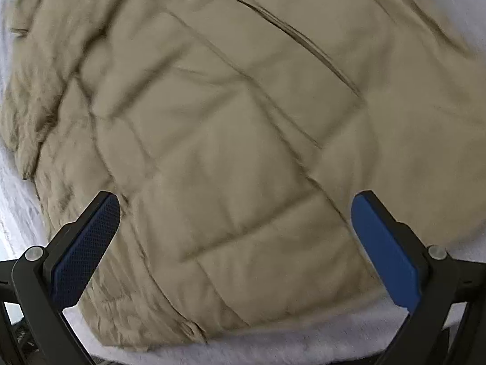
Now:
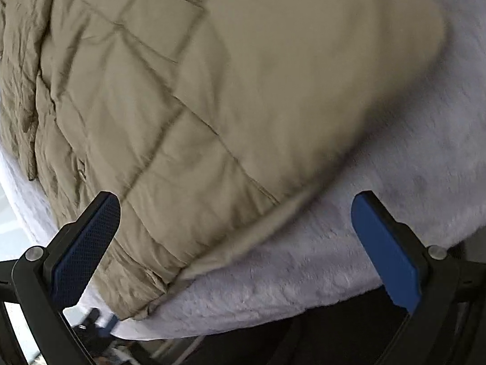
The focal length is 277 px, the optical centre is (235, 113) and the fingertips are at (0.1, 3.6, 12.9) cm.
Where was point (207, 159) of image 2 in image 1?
[327, 242]
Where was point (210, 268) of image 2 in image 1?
[274, 330]
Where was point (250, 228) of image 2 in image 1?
[344, 301]
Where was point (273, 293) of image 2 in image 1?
[325, 351]
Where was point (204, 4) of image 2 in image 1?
[363, 95]
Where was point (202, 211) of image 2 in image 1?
[307, 287]
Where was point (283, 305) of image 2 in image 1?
[325, 360]
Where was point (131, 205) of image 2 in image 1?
[202, 266]
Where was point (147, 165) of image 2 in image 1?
[244, 233]
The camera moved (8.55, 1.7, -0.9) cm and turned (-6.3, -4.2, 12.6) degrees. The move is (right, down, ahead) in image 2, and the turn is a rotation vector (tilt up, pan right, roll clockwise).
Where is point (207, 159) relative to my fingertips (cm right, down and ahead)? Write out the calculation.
Match in image 1: (327, 242)
Lens distortion: too large to triangulate
Depth ≈ 14.1 cm
Right of the camera = (x - centre x) * depth / focal length = (207 - 235) * 14.1 / 277 = -1.4 cm
Down from the camera = (y - centre y) * depth / focal length = (159 - 113) * 14.1 / 277 = 2.3 cm
Offset = (right, down, depth) - fingertips = (-1.4, 2.3, 14.1) - (0.1, 3.6, 12.9) = (-1.5, -1.3, 1.2) cm
Between the fingers? maybe
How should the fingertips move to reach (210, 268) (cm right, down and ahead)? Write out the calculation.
Match in image 1: (274, 330)
Lens distortion: too large to triangulate
Depth ≈ 16.9 cm
Right of the camera ≈ -1.7 cm
Down from the camera ≈ 10.7 cm
Offset = (right, down, depth) - fingertips = (-1.7, 10.7, 16.9) - (0.1, 3.6, 12.9) = (-1.8, 7.1, 4.0) cm
Between the fingers? no
